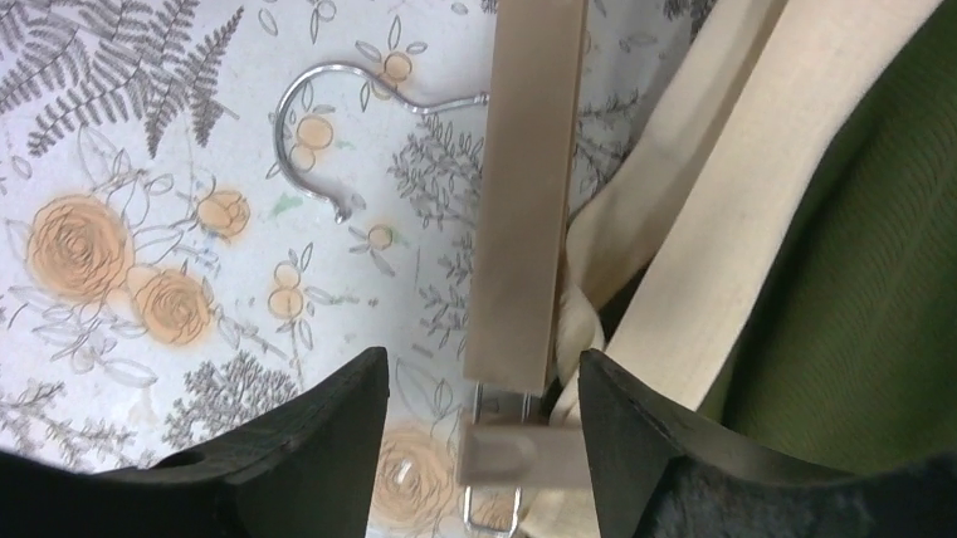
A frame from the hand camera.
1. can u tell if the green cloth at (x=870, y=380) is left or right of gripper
right
